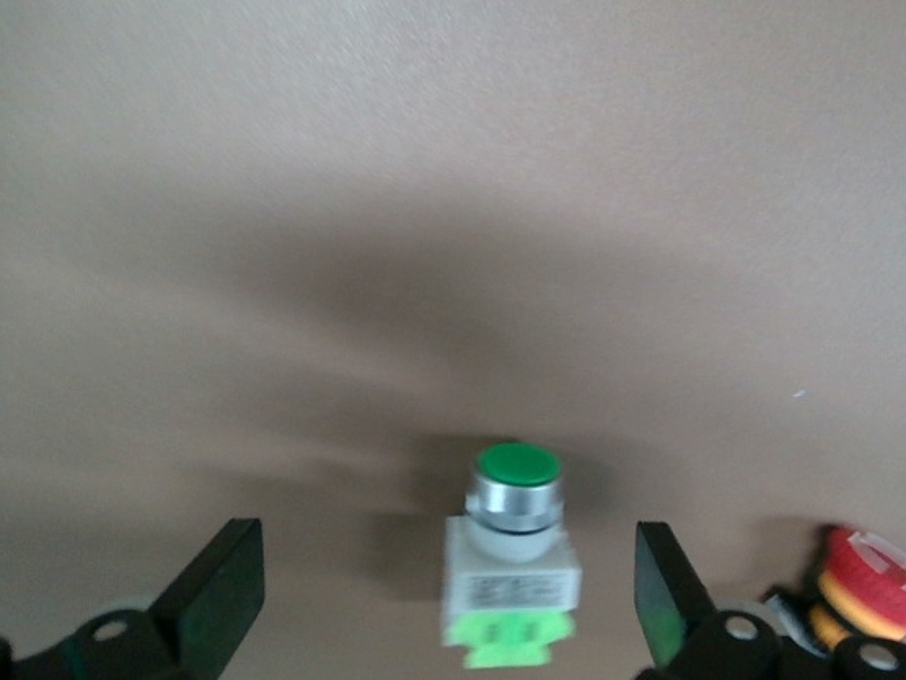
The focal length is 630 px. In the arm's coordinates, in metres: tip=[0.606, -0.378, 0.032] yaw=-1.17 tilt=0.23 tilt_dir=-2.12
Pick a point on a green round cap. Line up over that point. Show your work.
Green round cap: pixel (518, 463)
Going straight down, the gripper lands at: (441, 457)
Offset right in the picture ≈ 0.024 m
Offset up in the picture ≈ 0.002 m
Picture right, in the arm's axes = (cos(yaw), sin(yaw)) = (cos(-1.17), sin(-1.17)) = (0.390, -0.921)
Picture up, in the arm's axes = (-sin(yaw), cos(yaw)) = (0.921, 0.390)
Move = offset right × picture right + offset up × picture up = 0.024 × (0.390, -0.921) + 0.002 × (0.921, 0.390) = (0.011, -0.021) m
Goal = tip + move = (0.606, -0.378) + (0.011, -0.021) = (0.617, -0.399) m
Distance to move = √(0.011² + (-0.021)²) = 0.024 m
Lined up to begin with (within 0.02 m)? 0.024 ≥ 0.02, so no
